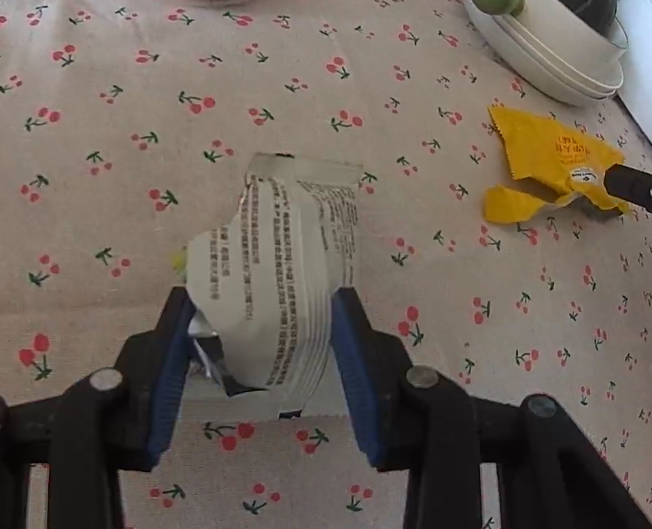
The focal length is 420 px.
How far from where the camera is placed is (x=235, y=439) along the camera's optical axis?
14.6 centimetres

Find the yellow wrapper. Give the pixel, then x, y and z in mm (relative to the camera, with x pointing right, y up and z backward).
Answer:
(553, 170), at (147, 53, -234)

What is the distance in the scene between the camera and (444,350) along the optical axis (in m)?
0.188

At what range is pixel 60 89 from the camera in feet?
0.523

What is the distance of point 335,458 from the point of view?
156 mm

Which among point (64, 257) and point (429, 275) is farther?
point (429, 275)

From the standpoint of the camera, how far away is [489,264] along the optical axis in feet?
0.700

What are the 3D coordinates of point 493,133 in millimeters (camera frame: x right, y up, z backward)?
(114, 82, -252)

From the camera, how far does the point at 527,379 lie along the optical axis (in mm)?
200

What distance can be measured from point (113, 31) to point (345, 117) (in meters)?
0.138

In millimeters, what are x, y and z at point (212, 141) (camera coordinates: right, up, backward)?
(-52, 56, -181)

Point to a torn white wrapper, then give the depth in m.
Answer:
(287,258), 0.122 m

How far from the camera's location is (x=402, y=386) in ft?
0.270

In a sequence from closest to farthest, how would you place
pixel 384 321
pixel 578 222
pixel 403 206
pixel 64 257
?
1. pixel 64 257
2. pixel 384 321
3. pixel 403 206
4. pixel 578 222

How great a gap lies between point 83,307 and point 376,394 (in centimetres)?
11.7

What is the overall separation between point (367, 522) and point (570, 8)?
35.6 cm

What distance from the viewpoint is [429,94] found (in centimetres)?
24.2

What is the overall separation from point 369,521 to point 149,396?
12.6 cm

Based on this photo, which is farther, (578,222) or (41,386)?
(578,222)
